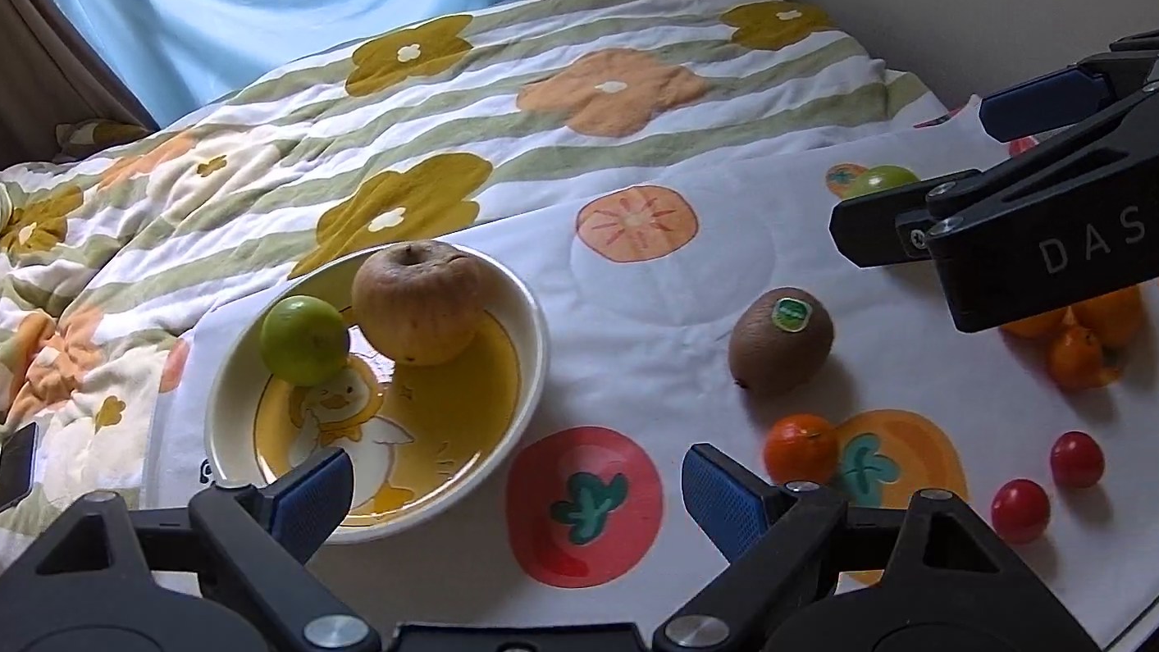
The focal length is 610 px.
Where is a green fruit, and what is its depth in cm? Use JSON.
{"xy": [304, 339], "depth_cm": 32.8}
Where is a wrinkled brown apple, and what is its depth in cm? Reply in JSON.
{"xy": [419, 303], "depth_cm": 30.3}
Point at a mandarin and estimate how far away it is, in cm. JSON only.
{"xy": [800, 448], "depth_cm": 24.5}
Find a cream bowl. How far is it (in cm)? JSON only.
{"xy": [225, 405], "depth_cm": 32.6}
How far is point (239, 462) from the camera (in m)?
0.31
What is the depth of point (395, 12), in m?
1.45
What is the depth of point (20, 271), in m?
0.82
